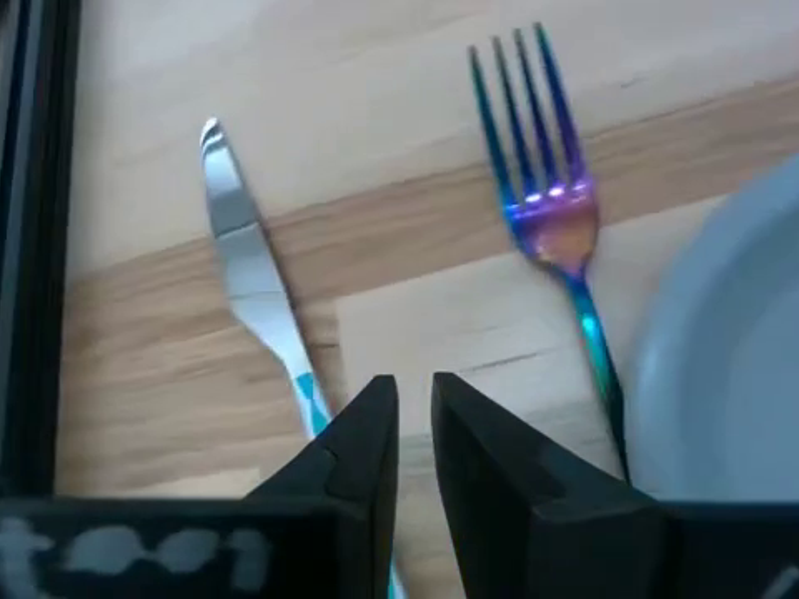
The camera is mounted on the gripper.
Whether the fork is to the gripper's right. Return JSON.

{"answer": true}

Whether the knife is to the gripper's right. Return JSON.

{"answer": false}

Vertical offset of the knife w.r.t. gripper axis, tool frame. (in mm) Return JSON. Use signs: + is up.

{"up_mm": 2}

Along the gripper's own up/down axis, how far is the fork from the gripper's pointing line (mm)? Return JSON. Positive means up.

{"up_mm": 35}

